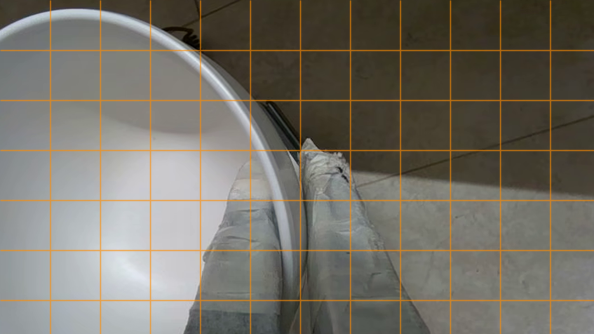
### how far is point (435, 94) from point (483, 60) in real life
7.5 cm

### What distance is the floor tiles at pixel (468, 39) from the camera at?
66.0 cm

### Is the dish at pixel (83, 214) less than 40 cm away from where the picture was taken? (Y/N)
Y

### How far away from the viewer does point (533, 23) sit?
63.9 cm

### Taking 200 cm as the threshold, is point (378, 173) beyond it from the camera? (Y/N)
N

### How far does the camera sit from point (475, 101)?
66.0 cm

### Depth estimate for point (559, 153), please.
63.3 cm

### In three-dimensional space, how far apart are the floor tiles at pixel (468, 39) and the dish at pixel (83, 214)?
62.0 cm

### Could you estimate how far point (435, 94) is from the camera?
67.2 cm

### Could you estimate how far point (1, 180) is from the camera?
14.2 cm

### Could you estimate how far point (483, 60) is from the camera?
65.5 cm

